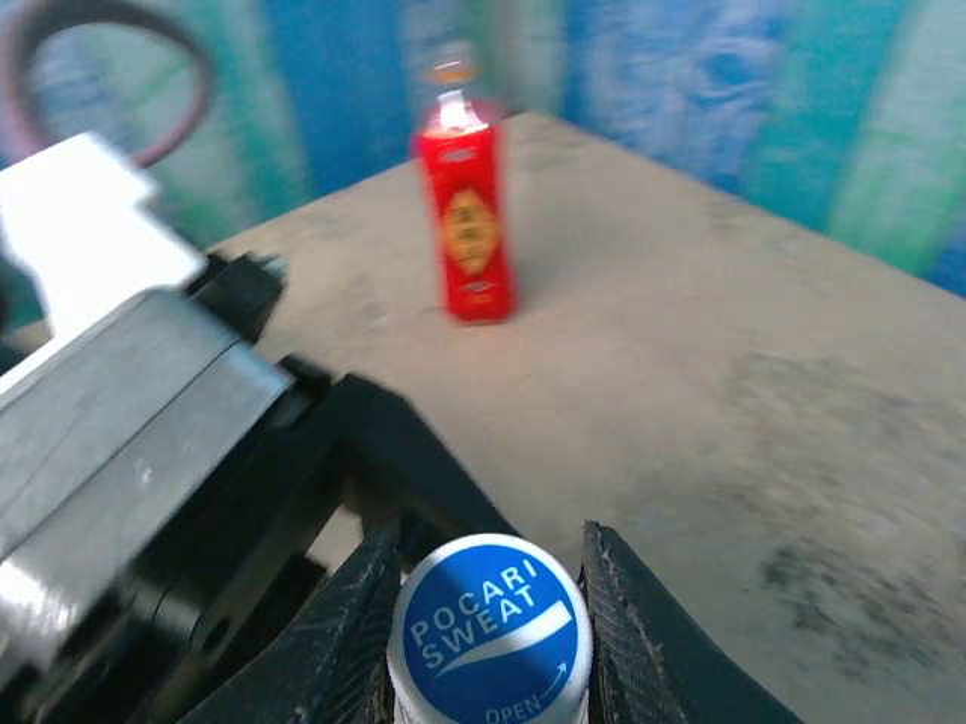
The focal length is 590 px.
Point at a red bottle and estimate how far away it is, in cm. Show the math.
Location: (458, 139)
Edges: (428, 187), (498, 181)
Apparent size = √((498 - 428)² + (187 - 181)²) = 70 px
True size ≈ 5.0 cm
Depth = focal length × true size / apparent size = 590 × 5.0 / 70 = 42.1 cm
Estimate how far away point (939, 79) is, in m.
0.448
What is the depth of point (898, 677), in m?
0.299
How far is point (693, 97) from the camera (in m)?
0.623
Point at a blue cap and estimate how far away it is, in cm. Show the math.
Location: (491, 644)
Edges: (393, 628), (589, 628)
Apparent size = 589 - 393 = 196 px
True size ≈ 2.8 cm
Depth = focal length × true size / apparent size = 590 × 2.8 / 196 = 8.4 cm
